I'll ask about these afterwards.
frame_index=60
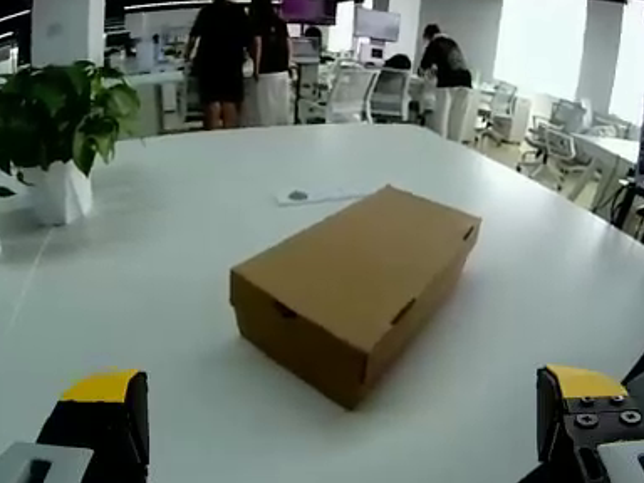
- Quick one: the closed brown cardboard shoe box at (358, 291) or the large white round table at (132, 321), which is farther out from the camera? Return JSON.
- {"estimate": "large white round table"}
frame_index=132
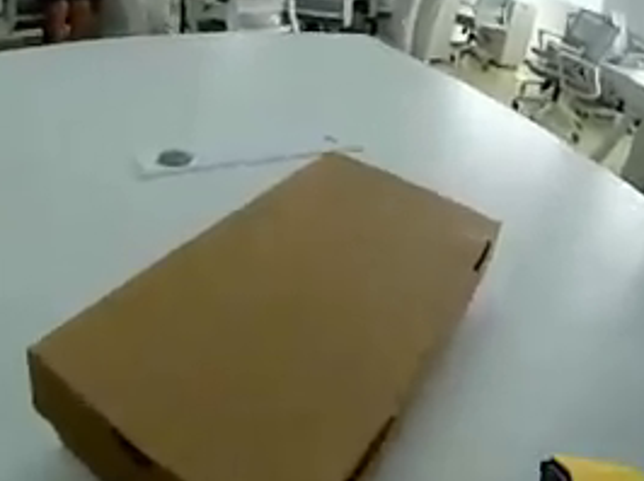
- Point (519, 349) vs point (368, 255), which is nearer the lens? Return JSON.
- {"estimate": "point (368, 255)"}
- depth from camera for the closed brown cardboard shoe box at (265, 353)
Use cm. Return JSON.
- {"estimate_cm": 23.7}
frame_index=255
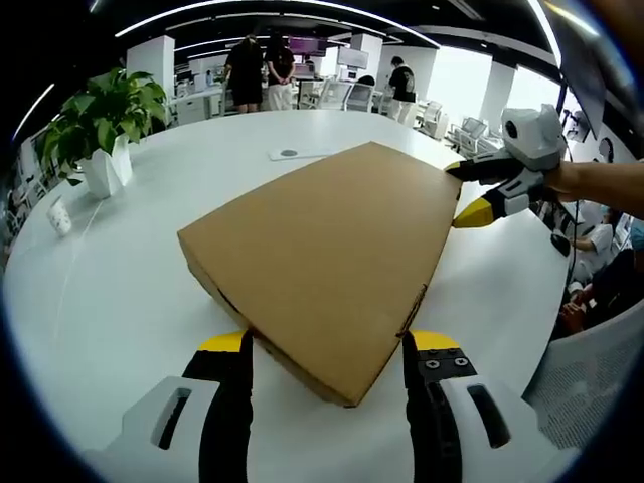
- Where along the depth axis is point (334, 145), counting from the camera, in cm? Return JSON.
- {"estimate_cm": 51.9}
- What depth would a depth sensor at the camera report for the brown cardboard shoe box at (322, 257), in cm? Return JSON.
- {"estimate_cm": 12.1}
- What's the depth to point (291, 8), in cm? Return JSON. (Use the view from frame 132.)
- {"estimate_cm": 271.2}
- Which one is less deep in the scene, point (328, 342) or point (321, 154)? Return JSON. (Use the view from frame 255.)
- {"estimate": "point (328, 342)"}
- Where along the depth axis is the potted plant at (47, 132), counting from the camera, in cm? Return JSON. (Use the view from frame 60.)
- {"estimate_cm": 42.4}
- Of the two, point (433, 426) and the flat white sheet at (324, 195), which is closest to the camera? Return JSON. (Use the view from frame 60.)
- {"estimate": "point (433, 426)"}
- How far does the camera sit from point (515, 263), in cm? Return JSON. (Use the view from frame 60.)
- {"estimate_cm": 51.5}
